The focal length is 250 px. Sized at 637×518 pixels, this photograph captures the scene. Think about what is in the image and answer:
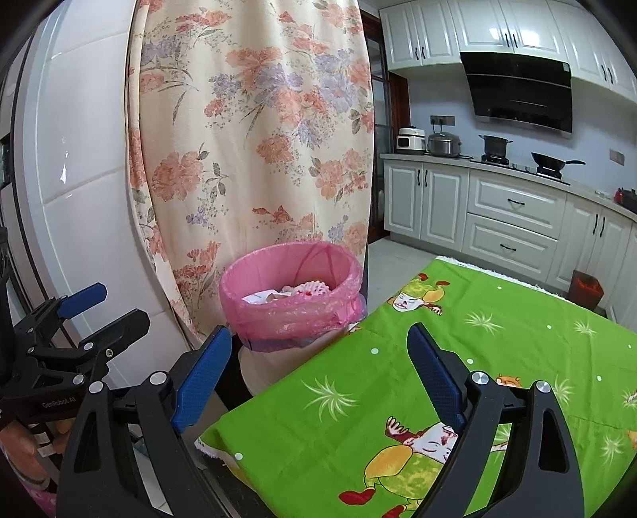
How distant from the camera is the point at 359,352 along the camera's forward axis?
0.34 meters

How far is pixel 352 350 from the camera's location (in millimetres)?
342

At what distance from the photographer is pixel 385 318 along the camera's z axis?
396 millimetres

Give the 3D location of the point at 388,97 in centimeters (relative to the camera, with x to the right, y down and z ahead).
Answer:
(67.1, -162.8, 194.5)

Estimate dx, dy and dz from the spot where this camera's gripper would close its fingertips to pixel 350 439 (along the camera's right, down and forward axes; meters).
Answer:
(0.033, 0.158, 0.090)

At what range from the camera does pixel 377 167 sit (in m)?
2.15

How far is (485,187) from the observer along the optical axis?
1.34 metres

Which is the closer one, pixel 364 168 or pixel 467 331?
pixel 467 331

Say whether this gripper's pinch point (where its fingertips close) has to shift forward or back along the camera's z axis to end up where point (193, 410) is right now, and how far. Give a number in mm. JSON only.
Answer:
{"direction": "back", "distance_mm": 61}

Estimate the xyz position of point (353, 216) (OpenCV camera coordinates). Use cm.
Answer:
(10.4, -14.7, 75.3)

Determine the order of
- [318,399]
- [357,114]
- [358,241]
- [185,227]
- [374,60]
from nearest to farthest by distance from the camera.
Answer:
[318,399], [185,227], [357,114], [358,241], [374,60]

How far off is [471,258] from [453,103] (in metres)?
1.42

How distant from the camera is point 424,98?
1.84 meters

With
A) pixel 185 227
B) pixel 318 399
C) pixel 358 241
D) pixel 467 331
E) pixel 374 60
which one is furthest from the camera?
pixel 374 60

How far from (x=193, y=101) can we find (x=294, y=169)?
0.908 ft

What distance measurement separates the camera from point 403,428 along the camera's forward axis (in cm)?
22.0

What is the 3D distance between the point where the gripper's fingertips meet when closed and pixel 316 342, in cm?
23.6

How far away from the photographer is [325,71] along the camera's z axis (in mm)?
522

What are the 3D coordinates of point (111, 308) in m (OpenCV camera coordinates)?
(-0.418, 0.090, 0.353)

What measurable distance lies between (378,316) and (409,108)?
8.052 feet

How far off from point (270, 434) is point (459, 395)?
0.818 ft

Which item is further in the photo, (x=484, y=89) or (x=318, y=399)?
(x=484, y=89)

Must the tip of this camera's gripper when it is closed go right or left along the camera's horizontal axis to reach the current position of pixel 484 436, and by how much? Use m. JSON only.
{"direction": "right", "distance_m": 0.044}

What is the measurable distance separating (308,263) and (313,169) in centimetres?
25.3

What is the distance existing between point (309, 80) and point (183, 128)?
1.141ft

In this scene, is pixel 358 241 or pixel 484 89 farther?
pixel 484 89

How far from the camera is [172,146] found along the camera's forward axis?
357 millimetres
